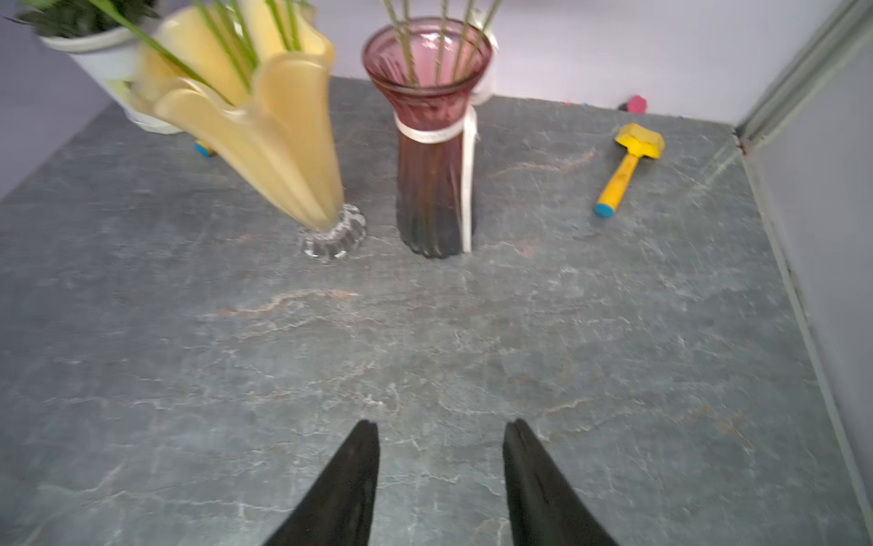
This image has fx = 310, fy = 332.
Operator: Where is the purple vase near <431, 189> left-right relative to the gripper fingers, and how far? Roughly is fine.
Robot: left: 1 centimetre
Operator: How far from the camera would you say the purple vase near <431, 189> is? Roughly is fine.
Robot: 30 centimetres
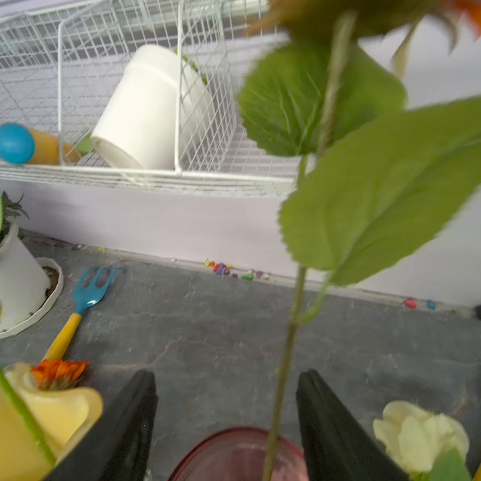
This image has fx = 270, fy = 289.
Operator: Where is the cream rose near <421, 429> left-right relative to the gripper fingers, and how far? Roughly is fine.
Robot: right: 21 centimetres
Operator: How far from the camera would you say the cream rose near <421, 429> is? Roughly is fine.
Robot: 29 centimetres
